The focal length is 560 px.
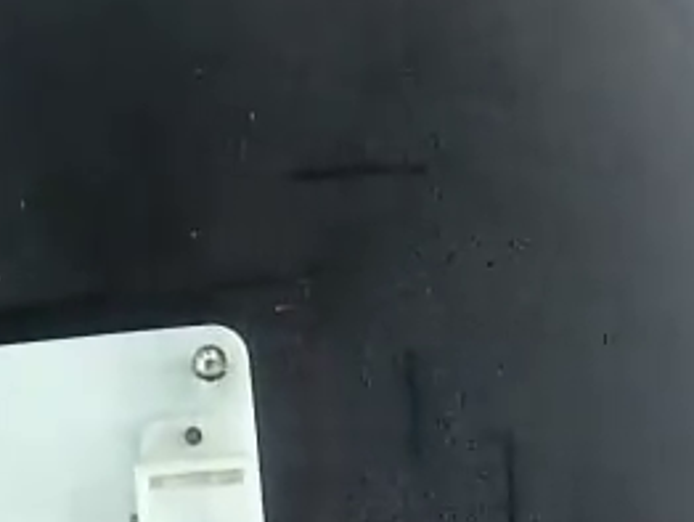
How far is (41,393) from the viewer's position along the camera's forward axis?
0.134m

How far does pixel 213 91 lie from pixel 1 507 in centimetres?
14.5

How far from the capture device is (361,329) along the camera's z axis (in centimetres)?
17.0

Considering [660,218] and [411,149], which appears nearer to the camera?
[411,149]

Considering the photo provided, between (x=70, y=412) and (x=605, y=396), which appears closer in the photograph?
(x=70, y=412)

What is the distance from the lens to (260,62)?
184mm

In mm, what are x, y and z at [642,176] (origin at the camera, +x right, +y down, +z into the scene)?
(128, -42, 218)

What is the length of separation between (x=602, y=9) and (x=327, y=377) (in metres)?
0.228

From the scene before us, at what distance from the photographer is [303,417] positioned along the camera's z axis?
0.159 meters

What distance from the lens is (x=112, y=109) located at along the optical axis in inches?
6.60

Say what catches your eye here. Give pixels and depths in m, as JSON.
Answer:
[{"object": "white socket block", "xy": [189, 470], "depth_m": 0.121}]

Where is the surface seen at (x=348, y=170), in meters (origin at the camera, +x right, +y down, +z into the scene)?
(0.001, -0.029, 0.182)

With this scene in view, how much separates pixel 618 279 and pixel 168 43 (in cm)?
18.4

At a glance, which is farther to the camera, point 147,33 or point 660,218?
point 660,218

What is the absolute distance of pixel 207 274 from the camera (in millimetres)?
162

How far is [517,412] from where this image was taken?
17.7 centimetres

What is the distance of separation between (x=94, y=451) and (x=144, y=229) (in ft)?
0.221

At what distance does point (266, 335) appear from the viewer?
0.532ft
